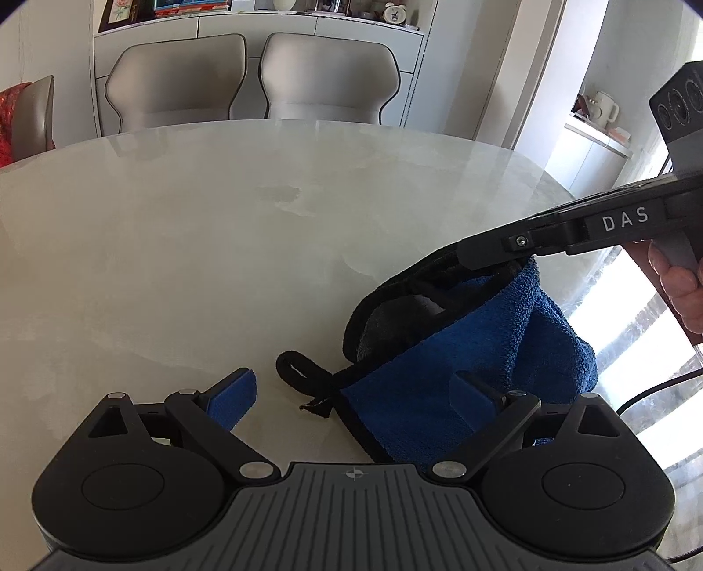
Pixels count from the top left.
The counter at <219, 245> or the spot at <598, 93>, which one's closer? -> the counter at <219, 245>
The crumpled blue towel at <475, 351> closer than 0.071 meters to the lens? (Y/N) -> N
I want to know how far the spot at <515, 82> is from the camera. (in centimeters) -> 103.8 centimeters
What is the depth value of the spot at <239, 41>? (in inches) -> 28.4 inches
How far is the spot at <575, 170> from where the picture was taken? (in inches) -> 59.3 inches
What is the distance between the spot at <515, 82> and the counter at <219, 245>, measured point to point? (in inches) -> 55.1 inches
